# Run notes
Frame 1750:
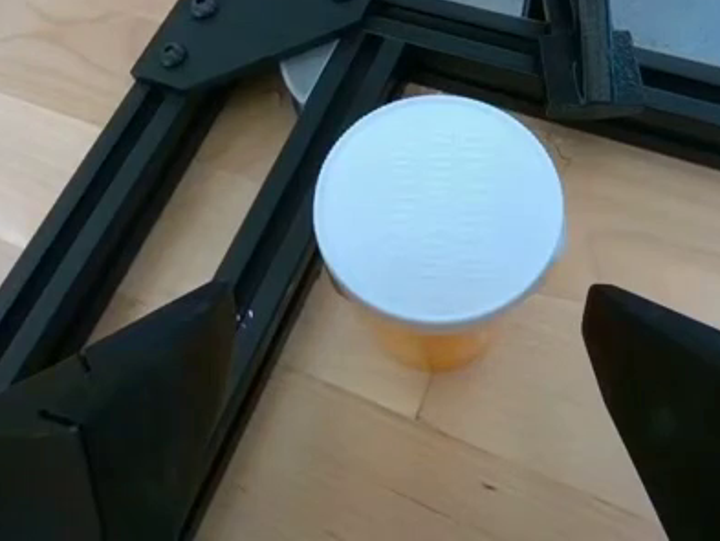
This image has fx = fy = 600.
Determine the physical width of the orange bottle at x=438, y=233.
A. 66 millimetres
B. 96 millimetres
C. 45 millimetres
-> C
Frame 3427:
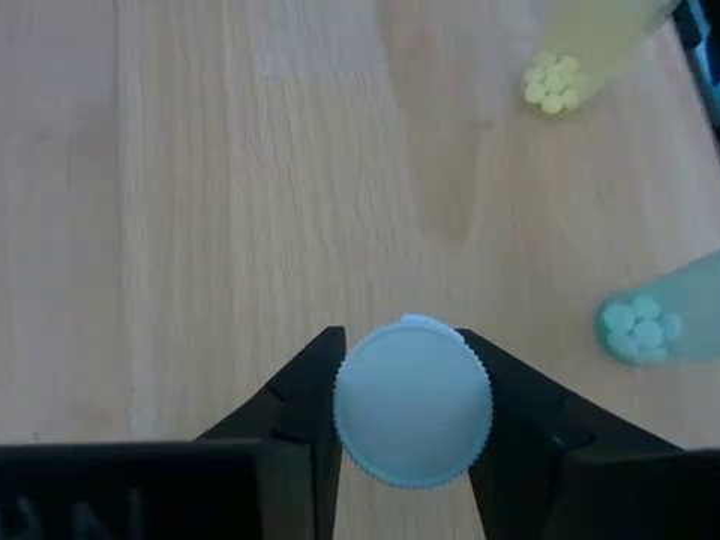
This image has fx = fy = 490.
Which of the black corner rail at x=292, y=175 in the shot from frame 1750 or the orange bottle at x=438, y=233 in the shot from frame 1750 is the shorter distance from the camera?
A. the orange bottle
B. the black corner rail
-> A
